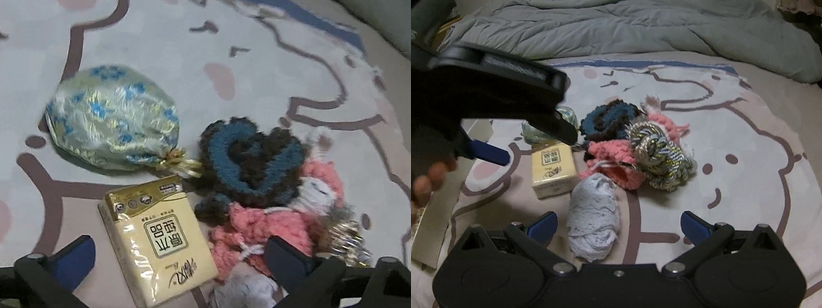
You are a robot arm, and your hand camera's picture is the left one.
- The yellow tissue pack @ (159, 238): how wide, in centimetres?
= 5.4
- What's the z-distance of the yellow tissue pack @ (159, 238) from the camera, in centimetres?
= 17.2
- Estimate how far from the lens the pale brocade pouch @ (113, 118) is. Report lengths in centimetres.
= 18.7
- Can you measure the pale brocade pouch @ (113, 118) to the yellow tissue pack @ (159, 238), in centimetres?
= 8.1
